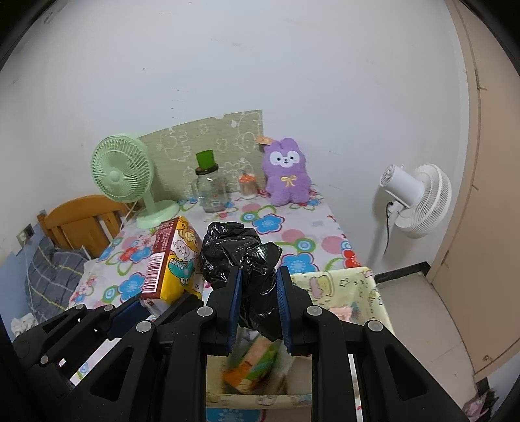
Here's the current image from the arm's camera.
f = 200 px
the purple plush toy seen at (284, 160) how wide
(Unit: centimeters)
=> Around 12.3 cm.
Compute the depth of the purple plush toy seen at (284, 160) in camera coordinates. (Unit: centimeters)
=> Around 57.6 cm.
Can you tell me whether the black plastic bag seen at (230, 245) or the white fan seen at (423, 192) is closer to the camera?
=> The black plastic bag.
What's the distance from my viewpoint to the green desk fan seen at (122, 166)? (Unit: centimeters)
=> Around 43.2 cm.
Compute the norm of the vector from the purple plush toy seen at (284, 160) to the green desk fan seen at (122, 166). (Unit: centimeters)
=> Around 46.8 cm.
